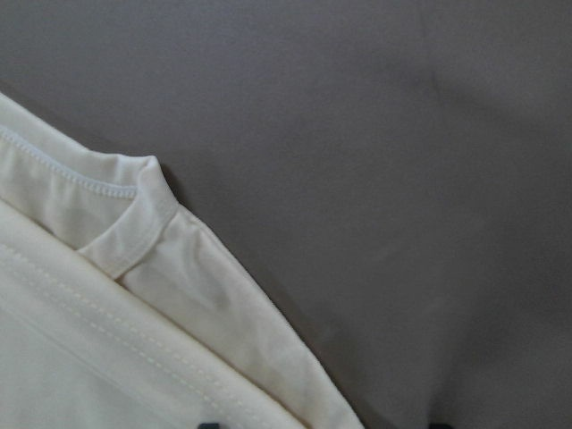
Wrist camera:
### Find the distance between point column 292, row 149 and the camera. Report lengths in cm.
14.5 cm from the camera.

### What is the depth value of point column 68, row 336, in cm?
That's 16.1 cm.

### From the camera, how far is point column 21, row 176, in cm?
Around 17.3 cm.

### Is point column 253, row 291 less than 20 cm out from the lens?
Yep.

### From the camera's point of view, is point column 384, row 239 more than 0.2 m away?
Nope.

